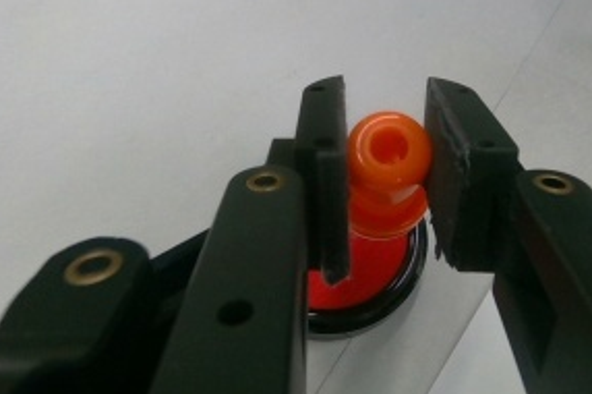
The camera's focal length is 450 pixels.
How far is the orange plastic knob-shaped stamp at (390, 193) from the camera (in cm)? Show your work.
Real size ~ 2.9 cm
Opposite edges: (390, 113), (390, 237)
Size in pixels = 237 - 113 = 124 px
Distance = focal length * real size / size in pixels = 450 * 2.9 / 124 = 10.5 cm
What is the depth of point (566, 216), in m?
0.065
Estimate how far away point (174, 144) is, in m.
0.180
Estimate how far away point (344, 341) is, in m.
0.144
